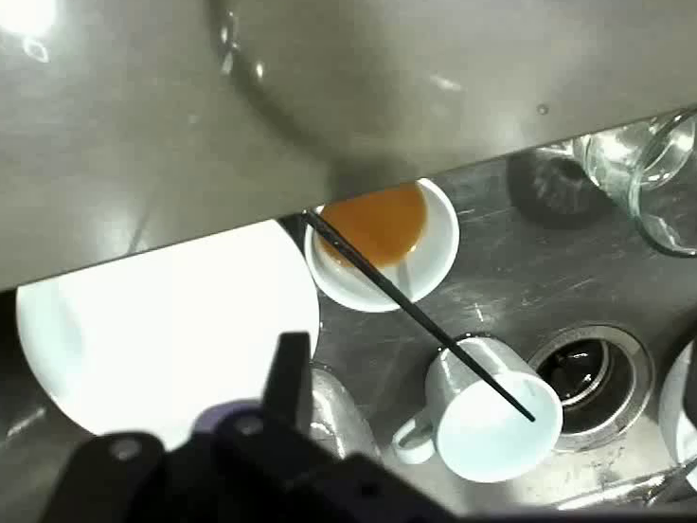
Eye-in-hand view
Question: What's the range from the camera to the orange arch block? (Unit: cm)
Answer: no orange arch block in view

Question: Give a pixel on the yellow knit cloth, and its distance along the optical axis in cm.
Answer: not in frame

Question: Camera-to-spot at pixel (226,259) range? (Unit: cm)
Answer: 42.0

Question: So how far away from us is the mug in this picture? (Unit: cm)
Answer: 49.3

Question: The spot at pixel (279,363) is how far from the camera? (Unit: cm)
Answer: 14.1

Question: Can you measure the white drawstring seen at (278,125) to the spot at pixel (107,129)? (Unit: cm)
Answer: not in this picture

